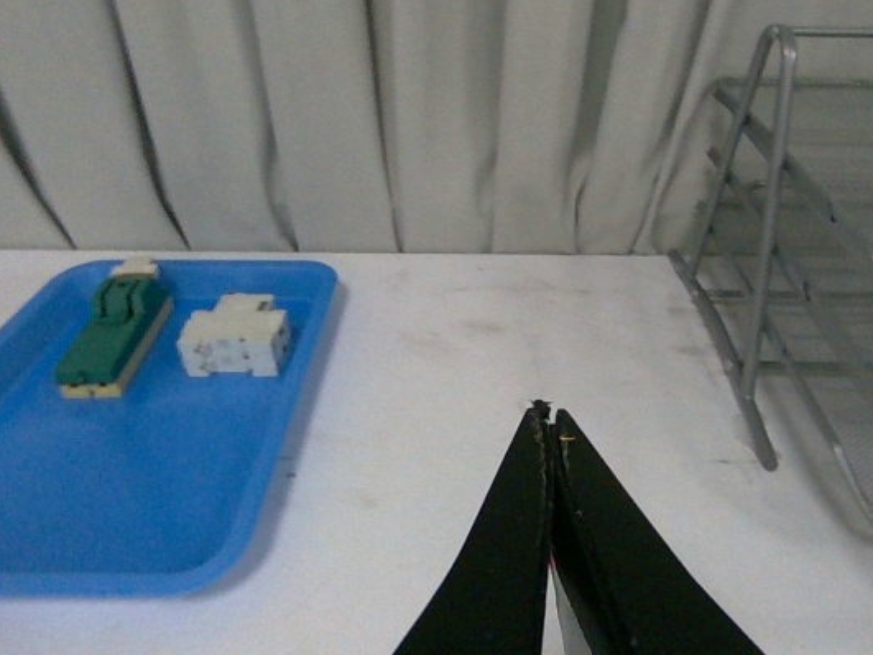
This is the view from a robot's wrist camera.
check: width of the green block < 2.9 centimeters?
Answer: No.
longest dimension the green block
Answer: 12.4 centimeters.
Please tell me the depth of the green block as seen from the camera.
Answer: 51.6 centimeters.
